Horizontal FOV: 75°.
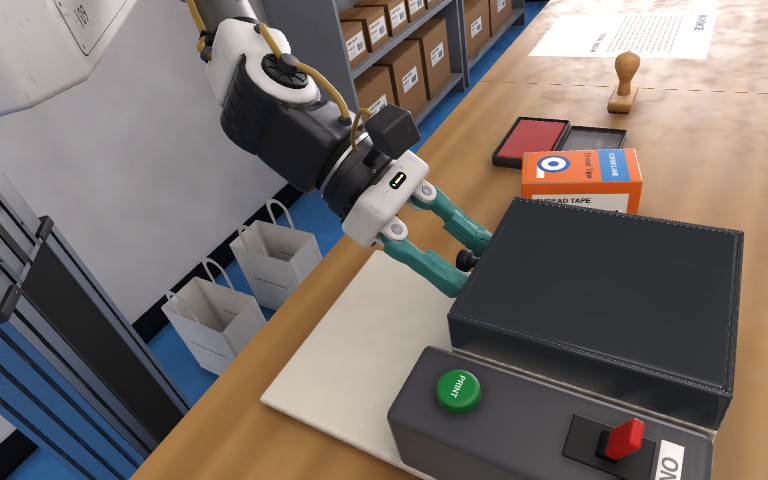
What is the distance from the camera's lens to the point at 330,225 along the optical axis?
2164mm

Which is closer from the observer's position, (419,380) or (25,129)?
(419,380)

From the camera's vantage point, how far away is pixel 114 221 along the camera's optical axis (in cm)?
162.2

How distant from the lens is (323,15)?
1843 mm

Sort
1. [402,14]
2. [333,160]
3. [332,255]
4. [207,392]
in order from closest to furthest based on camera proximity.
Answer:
[333,160] → [207,392] → [332,255] → [402,14]

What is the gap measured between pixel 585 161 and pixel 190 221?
1659 millimetres

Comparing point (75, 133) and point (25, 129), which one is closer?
point (25, 129)

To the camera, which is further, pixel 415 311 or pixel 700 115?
pixel 700 115

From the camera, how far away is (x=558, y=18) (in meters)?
1.028

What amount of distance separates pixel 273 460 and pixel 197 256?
5.491ft

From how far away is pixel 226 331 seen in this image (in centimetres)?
138.2

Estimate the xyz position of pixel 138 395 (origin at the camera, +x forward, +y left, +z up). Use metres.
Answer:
(0.871, 0.428, -0.271)

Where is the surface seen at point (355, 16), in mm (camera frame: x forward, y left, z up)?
(2082, 119, 931)

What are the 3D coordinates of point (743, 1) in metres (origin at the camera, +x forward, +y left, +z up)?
(0.920, -0.662, 0.439)

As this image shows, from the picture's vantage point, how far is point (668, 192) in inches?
21.71

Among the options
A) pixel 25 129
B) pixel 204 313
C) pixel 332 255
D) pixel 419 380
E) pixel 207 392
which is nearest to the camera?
pixel 419 380

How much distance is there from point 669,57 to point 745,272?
0.495 m

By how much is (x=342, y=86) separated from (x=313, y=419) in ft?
5.842

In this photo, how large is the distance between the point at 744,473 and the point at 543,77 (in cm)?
65.8

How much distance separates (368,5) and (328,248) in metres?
1.082

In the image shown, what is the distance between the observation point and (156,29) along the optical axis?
63.63 inches

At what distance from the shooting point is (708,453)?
0.270 meters

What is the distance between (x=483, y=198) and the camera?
60.5 centimetres
